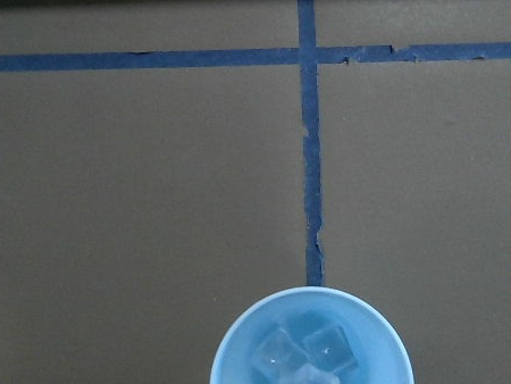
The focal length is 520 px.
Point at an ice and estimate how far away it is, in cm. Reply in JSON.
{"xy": [327, 345], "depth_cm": 27.0}
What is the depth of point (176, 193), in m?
0.29
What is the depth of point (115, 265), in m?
0.29
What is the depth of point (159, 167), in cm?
29.2
